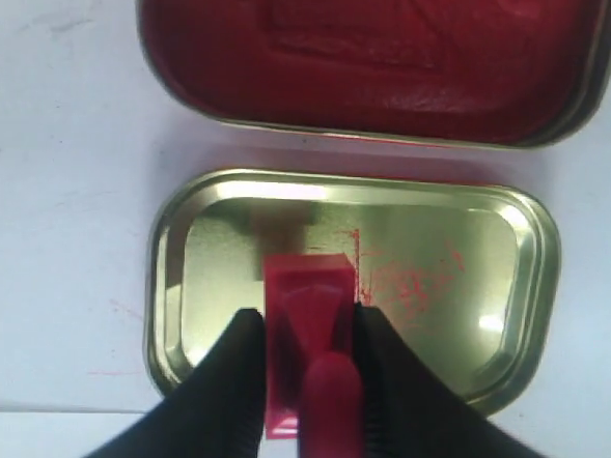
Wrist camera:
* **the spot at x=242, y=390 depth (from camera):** 0.08 metres
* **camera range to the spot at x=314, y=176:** 0.16 metres
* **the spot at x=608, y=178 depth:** 0.18 metres
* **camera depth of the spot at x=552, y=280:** 0.18 metres
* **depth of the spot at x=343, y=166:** 0.17 metres
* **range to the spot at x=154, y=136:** 0.16 metres
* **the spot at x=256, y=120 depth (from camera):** 0.15 metres
